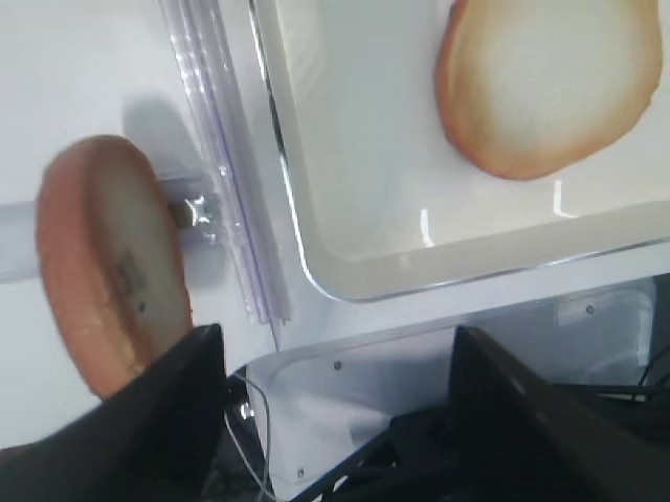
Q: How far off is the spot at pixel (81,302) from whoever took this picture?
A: 14.5 cm.
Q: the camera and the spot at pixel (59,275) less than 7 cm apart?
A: No.
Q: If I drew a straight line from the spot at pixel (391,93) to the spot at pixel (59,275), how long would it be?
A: 15.3 cm.
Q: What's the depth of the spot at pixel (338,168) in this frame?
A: 24.2 cm.
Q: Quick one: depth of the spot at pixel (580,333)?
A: 58.9 cm.
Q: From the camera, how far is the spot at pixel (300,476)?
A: 61.0 cm.
